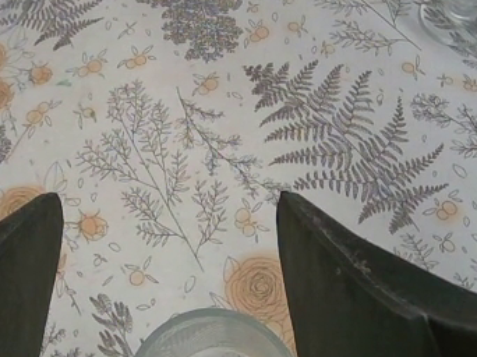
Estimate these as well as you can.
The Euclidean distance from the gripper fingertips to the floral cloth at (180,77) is 0.269 m.
